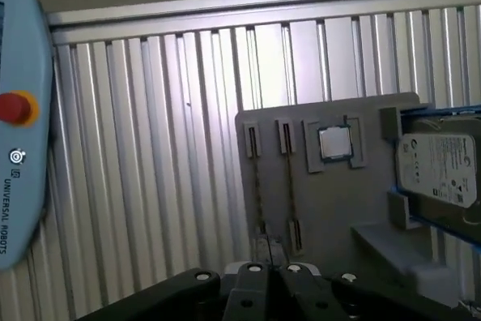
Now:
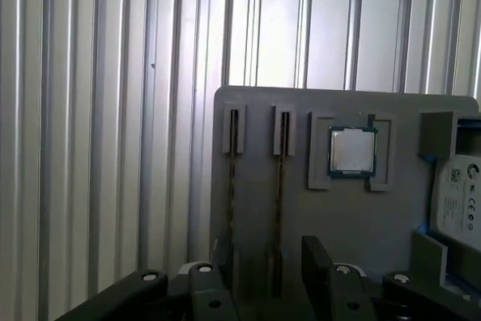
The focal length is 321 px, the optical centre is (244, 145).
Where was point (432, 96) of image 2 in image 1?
[385, 95]
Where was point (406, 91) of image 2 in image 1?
[367, 94]
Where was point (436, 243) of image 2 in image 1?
[400, 196]
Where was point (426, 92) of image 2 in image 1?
[382, 93]
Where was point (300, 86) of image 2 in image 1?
[293, 103]
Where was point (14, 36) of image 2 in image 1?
[91, 100]
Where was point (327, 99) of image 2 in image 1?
[313, 109]
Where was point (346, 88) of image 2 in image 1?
[325, 99]
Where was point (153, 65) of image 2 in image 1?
[189, 104]
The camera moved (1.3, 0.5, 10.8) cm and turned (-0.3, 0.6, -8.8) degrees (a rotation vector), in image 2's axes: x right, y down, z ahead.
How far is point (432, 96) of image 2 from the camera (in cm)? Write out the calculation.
In image 1: (385, 95)
Lens distortion: small
Without the rotation = (385, 95) rotated by (0.3, -0.6, 8.8) degrees = (387, 115)
Disparity in x = 387 - 432 = -45 px
Pixels from centre = 387 - 244 = 143 px
Depth = (focal length * move right - pixels from centre * move ahead) / disparity = (321 * 1.3 - 143 * 10.8) / (-45) = (417.3 - 1544.4) / (-45) = -1127.1 / (-45) = 25.0 cm
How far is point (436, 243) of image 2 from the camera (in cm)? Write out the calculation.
In image 1: (400, 196)
Lens distortion: small
Without the rotation = (400, 196) rotated by (0.3, -0.6, 8.8) degrees = (386, 217)
Disparity in x = 386 - 436 = -50 px
Pixels from centre = 386 - 244 = 142 px
Depth = (focal length * move right - pixels from centre * move ahead) / disparity = (321 * 1.3 - 142 * 10.8) / (-50) = (417.3 - 1533.6) / (-50) = -1116.3 / (-50) = 22.3 cm
